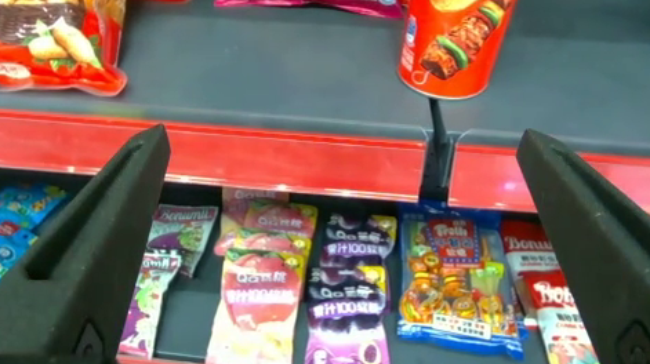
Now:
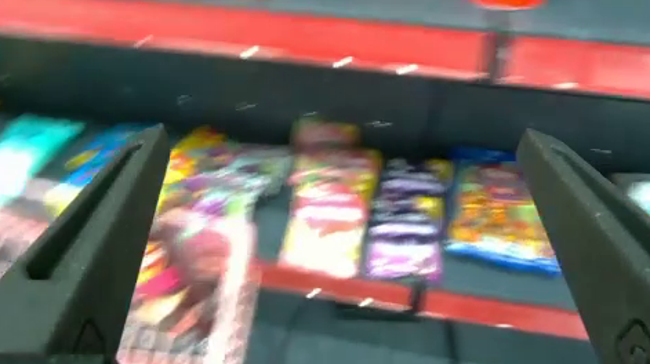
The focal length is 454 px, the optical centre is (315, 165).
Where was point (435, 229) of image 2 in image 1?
[381, 307]
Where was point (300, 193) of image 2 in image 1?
[222, 274]
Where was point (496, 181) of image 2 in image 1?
[447, 241]
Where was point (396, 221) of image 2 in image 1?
[337, 299]
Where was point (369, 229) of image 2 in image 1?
[305, 313]
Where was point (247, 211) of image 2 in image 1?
[155, 303]
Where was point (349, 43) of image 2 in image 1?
[239, 160]
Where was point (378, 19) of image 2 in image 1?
[276, 128]
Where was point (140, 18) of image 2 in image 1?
out of view
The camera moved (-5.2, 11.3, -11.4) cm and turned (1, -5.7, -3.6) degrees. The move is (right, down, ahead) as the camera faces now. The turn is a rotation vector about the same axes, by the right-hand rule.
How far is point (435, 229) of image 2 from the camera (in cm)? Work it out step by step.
Same point in image 1: (381, 307)
Lens distortion: small
Corrected for the turn = (381, 307) rotated by (-1, 5.7, 3.6) degrees = (419, 324)
Shift in y = 324 - 229 = 95 px
Pixels from centre = 324 - 165 = 159 px
Depth = (focal length * move down - pixels from centre * move ahead) / shift = (454 * 11.3 - 159 * (-11.4)) / 95 = (5130.2 - (-1812.6)) / 95 = 6942.8 / 95 = 73.1 cm
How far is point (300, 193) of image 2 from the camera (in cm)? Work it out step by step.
Same point in image 1: (222, 274)
Lens distortion: small
Corrected for the turn = (222, 274) rotated by (-1, 5.7, 3.6) degrees = (261, 276)
Shift in y = 276 - 193 = 83 px
Pixels from centre = 276 - 165 = 111 px
Depth = (focal length * move down - pixels from centre * move ahead) / shift = (454 * 11.3 - 111 * (-11.4)) / 83 = (5130.2 - (-1265.4)) / 83 = 6395.6 / 83 = 77.1 cm
